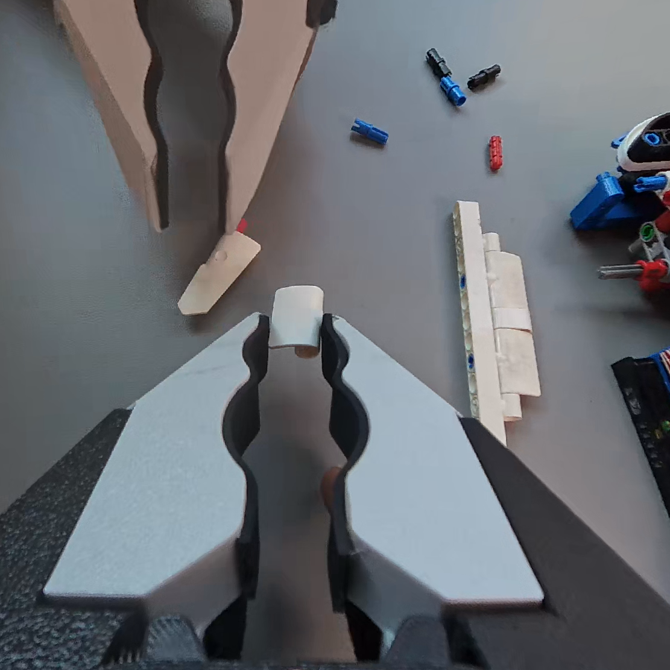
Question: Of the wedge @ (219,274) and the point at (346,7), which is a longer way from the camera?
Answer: the point at (346,7)

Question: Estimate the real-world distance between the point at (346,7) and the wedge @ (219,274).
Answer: roughly 16 centimeters

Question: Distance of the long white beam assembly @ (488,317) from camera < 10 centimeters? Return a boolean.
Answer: False

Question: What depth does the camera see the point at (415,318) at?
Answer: Depth: 18 centimeters.

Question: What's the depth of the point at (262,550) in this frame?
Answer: 14 centimeters from the camera.

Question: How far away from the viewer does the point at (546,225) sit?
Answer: It's 21 centimeters away.

